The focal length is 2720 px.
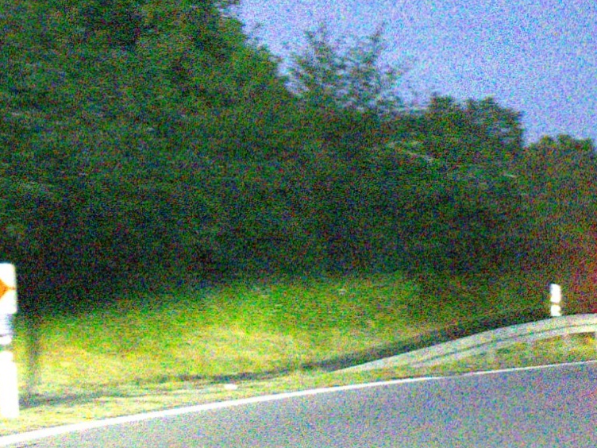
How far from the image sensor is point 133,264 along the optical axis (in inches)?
1551

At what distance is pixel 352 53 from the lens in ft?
216

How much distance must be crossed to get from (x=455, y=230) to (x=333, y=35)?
1329 cm

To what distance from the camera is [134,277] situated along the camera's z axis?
39690 mm

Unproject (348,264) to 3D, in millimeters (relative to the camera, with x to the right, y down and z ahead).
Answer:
(875, 697, 47884)

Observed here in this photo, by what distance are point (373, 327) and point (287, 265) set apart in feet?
10.7

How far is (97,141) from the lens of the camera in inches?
1554

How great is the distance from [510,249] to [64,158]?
62.1 ft

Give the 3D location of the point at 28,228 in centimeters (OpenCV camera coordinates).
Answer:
(-362, 5, 3644)

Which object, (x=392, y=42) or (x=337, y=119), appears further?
(x=392, y=42)

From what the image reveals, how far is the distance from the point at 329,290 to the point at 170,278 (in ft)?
26.7

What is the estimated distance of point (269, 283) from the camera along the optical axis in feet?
155

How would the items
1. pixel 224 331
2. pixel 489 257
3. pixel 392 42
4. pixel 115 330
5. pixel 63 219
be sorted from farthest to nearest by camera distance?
pixel 392 42 → pixel 489 257 → pixel 224 331 → pixel 115 330 → pixel 63 219

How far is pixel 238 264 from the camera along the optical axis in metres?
40.7

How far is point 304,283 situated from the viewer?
47.9 metres

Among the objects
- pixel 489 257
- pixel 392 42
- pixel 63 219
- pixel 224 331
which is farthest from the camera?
pixel 392 42

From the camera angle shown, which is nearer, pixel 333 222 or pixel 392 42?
pixel 333 222

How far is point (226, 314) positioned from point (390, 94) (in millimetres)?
21298

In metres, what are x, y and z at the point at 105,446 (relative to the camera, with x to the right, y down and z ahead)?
(-1.71, 1.96, 24.11)

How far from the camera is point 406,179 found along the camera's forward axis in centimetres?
5595

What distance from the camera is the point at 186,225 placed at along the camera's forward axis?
1603 inches

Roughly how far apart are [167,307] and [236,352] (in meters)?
3.97

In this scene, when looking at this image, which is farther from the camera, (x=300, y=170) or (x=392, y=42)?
(x=392, y=42)
